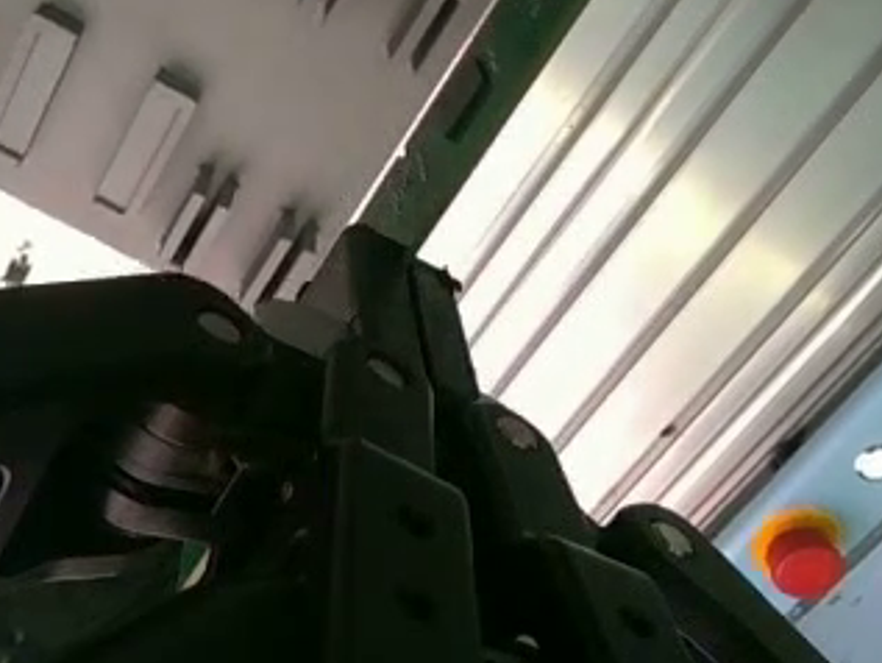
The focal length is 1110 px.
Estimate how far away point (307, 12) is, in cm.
38.9
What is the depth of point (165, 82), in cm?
39.6
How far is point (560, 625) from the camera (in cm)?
9.7
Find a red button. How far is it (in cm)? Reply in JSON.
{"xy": [808, 566], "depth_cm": 45.0}
